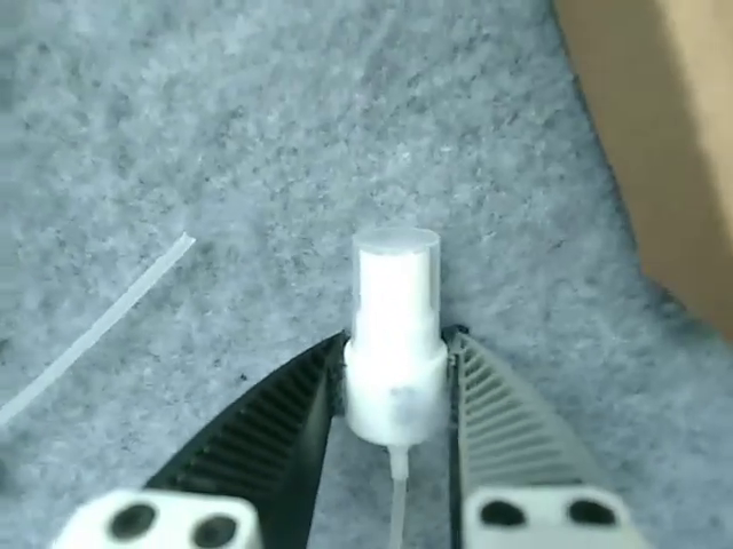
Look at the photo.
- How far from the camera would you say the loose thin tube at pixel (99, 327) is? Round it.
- 12 cm
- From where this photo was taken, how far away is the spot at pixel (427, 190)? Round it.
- 10 cm
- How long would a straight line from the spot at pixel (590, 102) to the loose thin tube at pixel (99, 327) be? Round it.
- 11 cm
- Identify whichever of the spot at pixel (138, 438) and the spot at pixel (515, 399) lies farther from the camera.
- the spot at pixel (138, 438)
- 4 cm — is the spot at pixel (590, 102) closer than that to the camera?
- no
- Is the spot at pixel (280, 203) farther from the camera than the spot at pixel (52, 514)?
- no
